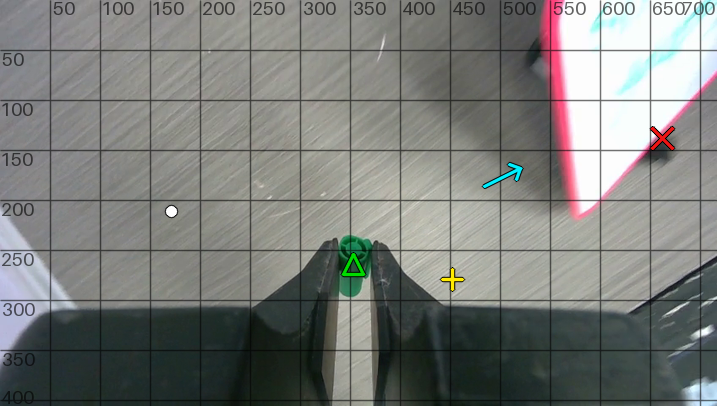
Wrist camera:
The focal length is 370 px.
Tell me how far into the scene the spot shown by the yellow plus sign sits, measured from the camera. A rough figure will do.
approx. 384 mm

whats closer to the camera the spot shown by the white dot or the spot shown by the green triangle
the spot shown by the green triangle

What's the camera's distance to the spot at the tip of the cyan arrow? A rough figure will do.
approx. 374 mm

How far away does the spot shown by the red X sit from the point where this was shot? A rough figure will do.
approx. 367 mm

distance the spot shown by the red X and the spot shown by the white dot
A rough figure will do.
approx. 513 mm

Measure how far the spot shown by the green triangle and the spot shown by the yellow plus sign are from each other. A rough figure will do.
approx. 264 mm

